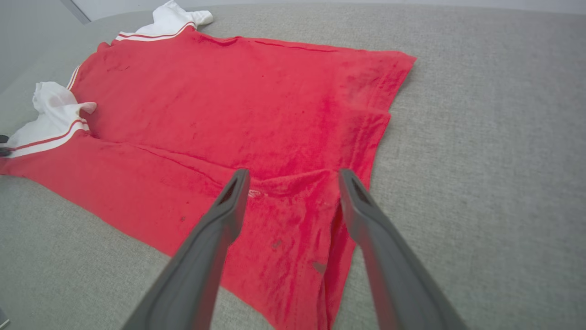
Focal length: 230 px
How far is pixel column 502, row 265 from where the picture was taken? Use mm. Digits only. 123
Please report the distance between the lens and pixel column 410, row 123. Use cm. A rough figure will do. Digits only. 18
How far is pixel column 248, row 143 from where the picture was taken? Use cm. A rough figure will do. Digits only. 19
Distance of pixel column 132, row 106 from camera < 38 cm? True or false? true
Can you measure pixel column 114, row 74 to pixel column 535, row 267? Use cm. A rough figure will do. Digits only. 47
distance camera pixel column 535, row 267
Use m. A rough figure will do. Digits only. 0.12
